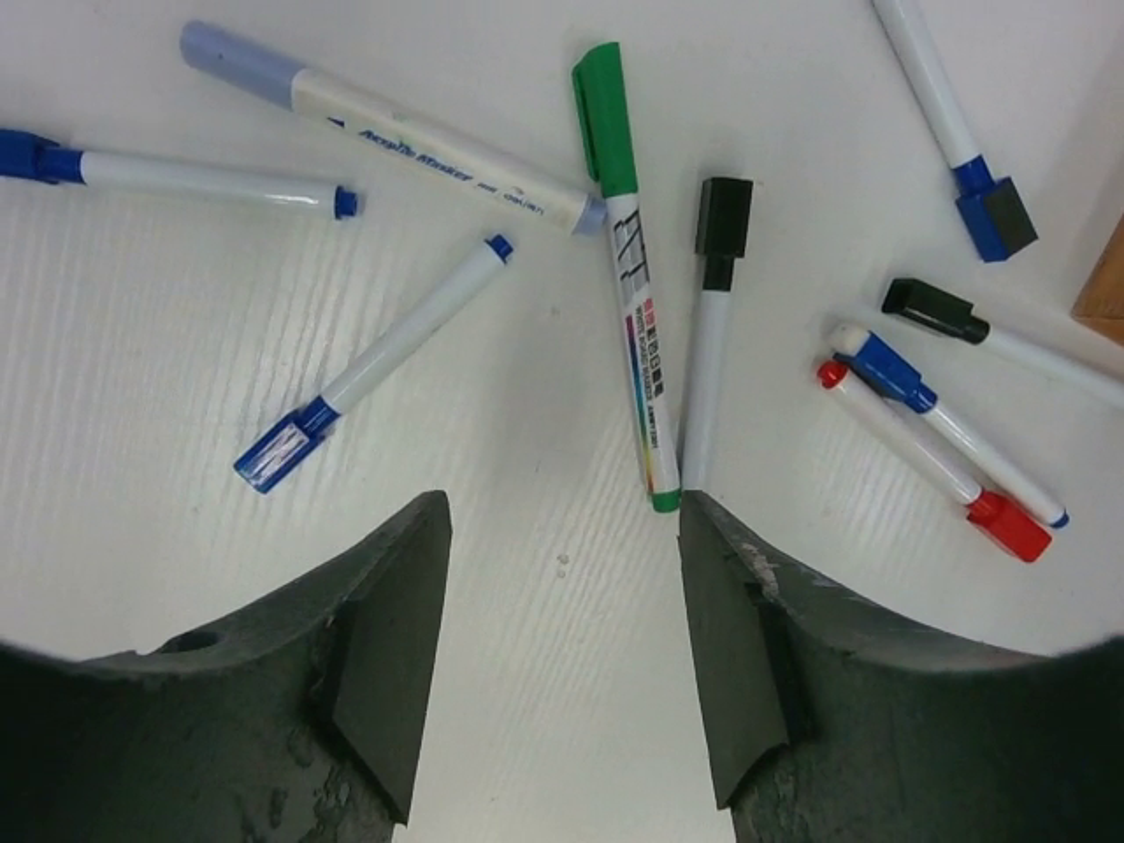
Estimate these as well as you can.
Give the true size of the black cap located at (720, 215) along its longest axis. Round it. Answer in a sentence.
It's about 3 centimetres long.
Depth reading at the black cap located at (720, 215)? Round it. Answer in a sentence.
Its depth is about 20 centimetres.
Am I right that the black cap located at (720, 215) is wider than 3 centimetres? Yes or no?
No.
Can you tell how far the green cap located at (598, 115) is from the camera? Round it. Tell me briefly.
Around 19 centimetres.
